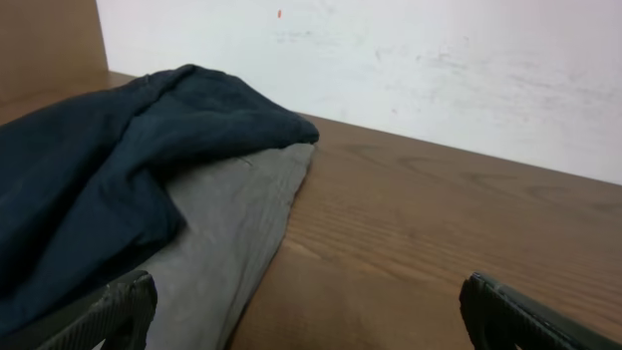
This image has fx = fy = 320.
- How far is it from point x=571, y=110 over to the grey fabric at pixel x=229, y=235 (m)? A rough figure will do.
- ~0.58 meters
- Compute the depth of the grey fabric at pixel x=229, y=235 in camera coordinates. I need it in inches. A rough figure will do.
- Around 11 inches.
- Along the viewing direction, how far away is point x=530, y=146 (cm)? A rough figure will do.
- I'd estimate 57 centimeters.
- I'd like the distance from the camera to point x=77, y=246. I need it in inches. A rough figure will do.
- 7 inches, roughly.
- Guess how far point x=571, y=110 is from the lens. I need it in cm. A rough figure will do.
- Roughly 53 centimeters.
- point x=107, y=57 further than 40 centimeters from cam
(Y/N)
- Y
